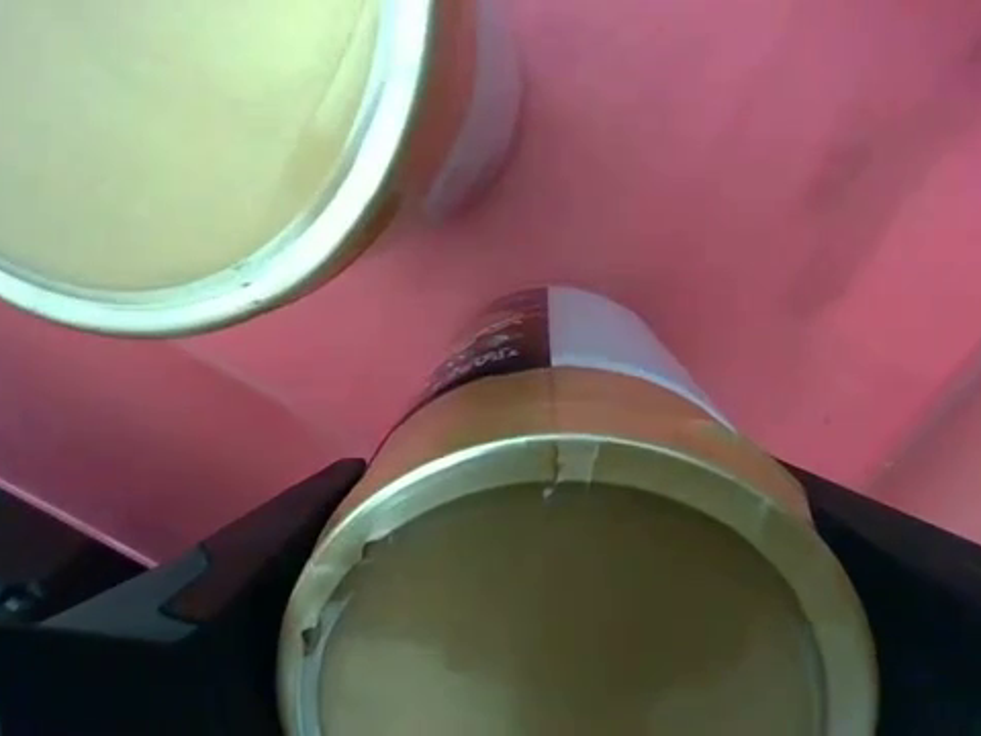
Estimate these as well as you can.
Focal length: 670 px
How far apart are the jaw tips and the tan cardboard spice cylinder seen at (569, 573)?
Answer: 0.05 metres.
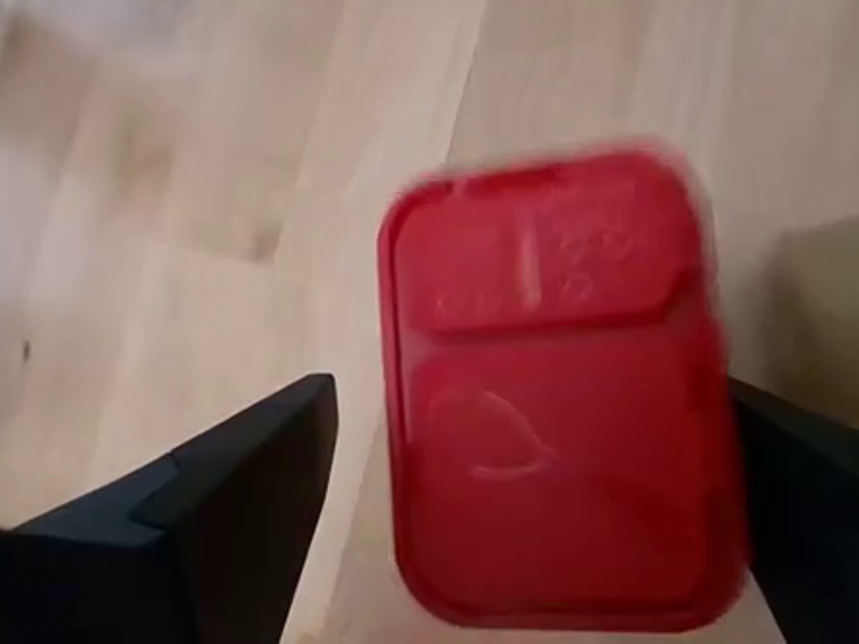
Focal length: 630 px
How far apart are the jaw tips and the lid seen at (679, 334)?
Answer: 0.04 metres.
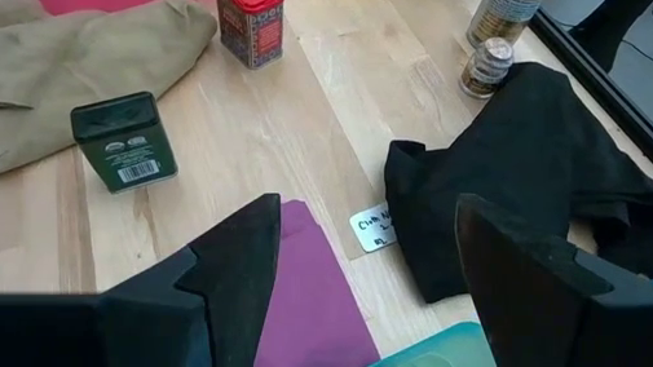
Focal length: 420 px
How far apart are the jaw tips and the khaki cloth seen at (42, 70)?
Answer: 0.40 metres.
